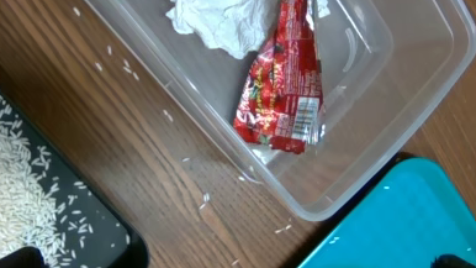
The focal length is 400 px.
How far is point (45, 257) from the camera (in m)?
0.284
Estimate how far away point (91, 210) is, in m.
0.294
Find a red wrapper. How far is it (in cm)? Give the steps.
Pixel: (280, 106)
Endpoints: (271, 147), (310, 4)
Span in pixels = sqrt((310 - 271)**2 + (147 - 4)**2) = 148 px
Real span ~ 11.0 cm
Depth = focal length * real span / span in pixels = 400 * 11.0 / 148 = 29.7 cm
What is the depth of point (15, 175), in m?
0.273
